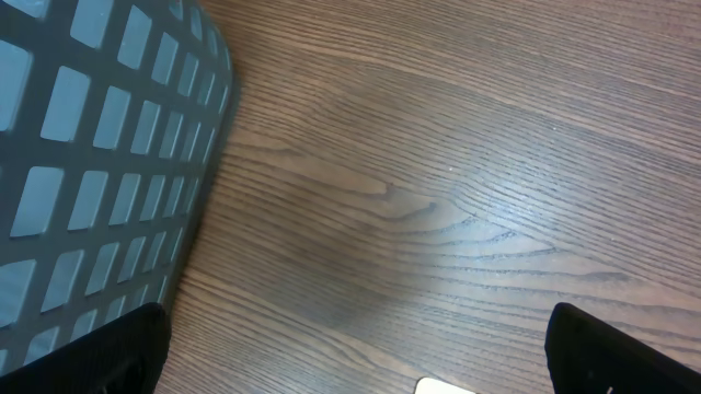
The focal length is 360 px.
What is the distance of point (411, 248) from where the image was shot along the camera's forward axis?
27.7 centimetres

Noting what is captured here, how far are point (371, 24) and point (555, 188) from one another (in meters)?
0.191

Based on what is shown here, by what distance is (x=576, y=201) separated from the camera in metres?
0.263

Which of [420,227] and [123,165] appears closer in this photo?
[123,165]

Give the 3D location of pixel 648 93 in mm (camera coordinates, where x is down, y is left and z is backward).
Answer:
(-77, -218, -259)

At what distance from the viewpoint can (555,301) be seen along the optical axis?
26.4 cm

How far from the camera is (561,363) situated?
0.082 meters

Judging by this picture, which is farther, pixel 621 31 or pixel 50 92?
pixel 621 31

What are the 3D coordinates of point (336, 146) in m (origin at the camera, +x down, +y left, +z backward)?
(-0.042, 0.012, -0.284)

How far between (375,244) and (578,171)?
0.532 feet

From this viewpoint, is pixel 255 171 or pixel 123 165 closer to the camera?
pixel 123 165

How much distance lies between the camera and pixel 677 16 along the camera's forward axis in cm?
25.7

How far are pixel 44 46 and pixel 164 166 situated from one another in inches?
3.61

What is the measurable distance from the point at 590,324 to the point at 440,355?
217 millimetres

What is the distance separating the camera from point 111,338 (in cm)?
7.3

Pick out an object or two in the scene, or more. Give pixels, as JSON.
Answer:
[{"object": "grey mesh basket", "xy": [99, 142]}]

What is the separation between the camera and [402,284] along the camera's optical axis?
27.7 centimetres

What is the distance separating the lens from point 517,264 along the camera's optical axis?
10.53 inches
